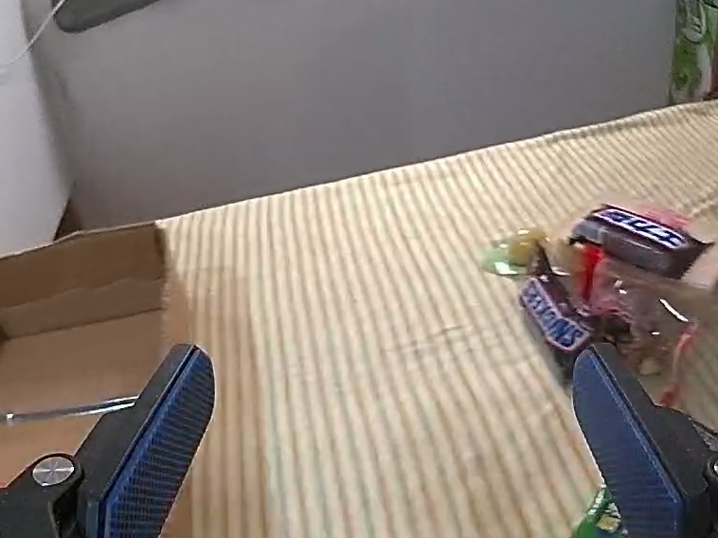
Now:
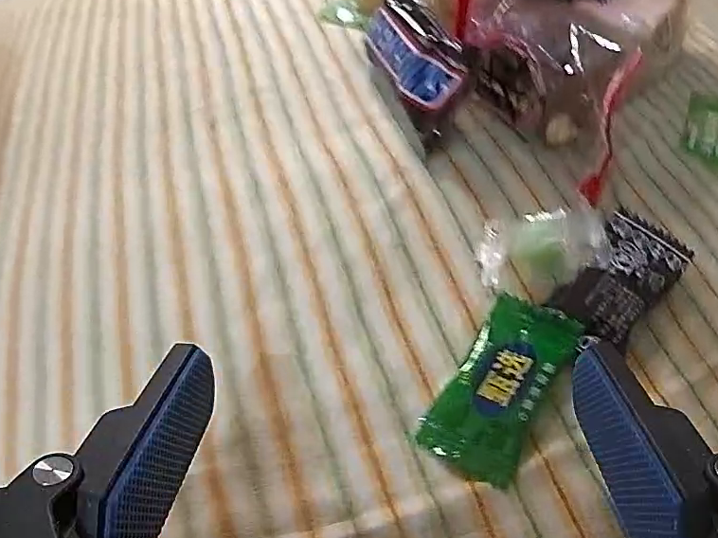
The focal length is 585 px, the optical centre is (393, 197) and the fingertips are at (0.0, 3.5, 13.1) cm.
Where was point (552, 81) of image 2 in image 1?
[644, 338]
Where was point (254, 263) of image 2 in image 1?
[463, 454]
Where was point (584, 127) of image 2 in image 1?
[664, 365]
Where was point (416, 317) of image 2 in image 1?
[562, 486]
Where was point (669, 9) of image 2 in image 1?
out of view
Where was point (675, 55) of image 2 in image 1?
out of view
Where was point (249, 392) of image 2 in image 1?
[467, 528]
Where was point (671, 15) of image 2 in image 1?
out of view
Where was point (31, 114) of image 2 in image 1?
[270, 333]
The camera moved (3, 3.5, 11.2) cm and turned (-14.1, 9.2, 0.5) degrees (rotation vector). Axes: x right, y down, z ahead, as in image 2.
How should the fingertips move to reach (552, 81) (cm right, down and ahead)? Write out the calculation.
Match in image 1: (644, 338)
Lens distortion: too large to triangulate
Estimated depth ≈ 16.8 cm
Right of the camera ≈ 4.8 cm
Down from the camera ≈ -3.5 cm
Offset = (right, down, depth) - fingertips = (4.8, -3.5, 16.8) - (0.0, 3.5, 13.1) = (4.8, -7.0, 3.7) cm
Is that point where the fingertips would close? no
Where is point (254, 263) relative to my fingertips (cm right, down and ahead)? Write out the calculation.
Match in image 1: (463, 454)
Lens distortion: too large to triangulate
Estimated depth ≈ 16.0 cm
Right of the camera = (x - centre x) * depth / focal length = (254 - 393) * 16.0 / 585 = -3.8 cm
Down from the camera = (y - centre y) * depth / focal length = (263 - 197) * 16.0 / 585 = 1.8 cm
Offset = (right, down, depth) - fingertips = (-3.8, 1.8, 16.0) - (0.0, 3.5, 13.1) = (-3.8, -1.7, 2.9) cm
Is that point where the fingertips would close? no
